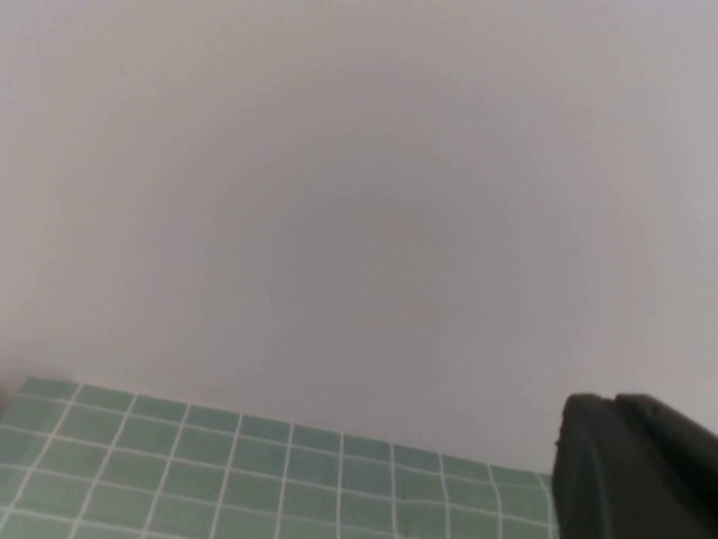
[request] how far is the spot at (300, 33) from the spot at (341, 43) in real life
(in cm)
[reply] 3.0 cm
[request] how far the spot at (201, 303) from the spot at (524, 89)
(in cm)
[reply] 32.4 cm
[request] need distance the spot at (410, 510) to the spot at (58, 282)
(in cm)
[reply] 37.3 cm
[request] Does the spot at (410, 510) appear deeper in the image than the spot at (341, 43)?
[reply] yes
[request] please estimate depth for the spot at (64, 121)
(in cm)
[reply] 52.3 cm
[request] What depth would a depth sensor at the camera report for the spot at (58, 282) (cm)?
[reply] 59.8 cm
